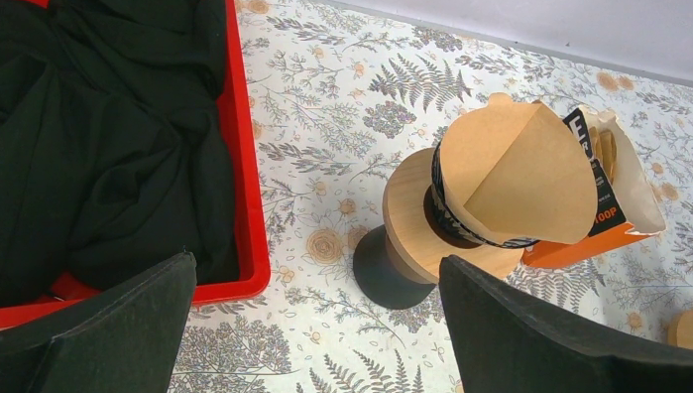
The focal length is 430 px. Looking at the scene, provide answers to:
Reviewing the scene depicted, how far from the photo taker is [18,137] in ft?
1.047

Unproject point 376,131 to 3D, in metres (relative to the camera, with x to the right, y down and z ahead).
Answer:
(0.036, -0.081, 0.539)

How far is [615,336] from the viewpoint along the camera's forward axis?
80 millimetres

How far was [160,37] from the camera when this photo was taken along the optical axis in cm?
43.6

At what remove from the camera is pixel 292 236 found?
445 millimetres

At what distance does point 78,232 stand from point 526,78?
0.631 metres

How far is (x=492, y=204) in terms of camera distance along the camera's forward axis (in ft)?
1.075

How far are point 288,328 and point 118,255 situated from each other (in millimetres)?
167

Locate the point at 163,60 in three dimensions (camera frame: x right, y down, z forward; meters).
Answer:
(-0.187, -0.139, 0.426)

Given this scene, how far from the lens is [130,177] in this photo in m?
0.340

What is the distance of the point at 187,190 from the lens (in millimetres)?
385

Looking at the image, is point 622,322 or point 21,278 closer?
point 21,278

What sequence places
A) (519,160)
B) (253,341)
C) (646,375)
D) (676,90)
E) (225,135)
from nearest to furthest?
(646,375) < (519,160) < (253,341) < (225,135) < (676,90)

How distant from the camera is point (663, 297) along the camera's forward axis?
55.2 cm

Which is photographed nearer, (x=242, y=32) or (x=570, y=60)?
(x=242, y=32)

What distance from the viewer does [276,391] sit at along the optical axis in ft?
1.229

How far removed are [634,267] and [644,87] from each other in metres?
0.355

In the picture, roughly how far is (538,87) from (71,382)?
71.2 centimetres

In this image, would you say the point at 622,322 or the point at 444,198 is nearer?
the point at 444,198

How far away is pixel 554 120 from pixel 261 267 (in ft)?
0.786

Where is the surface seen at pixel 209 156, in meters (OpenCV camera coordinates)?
(-0.129, -0.038, 0.396)

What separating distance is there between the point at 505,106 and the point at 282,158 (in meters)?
0.267

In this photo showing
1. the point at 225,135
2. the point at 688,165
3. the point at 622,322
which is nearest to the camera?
the point at 225,135
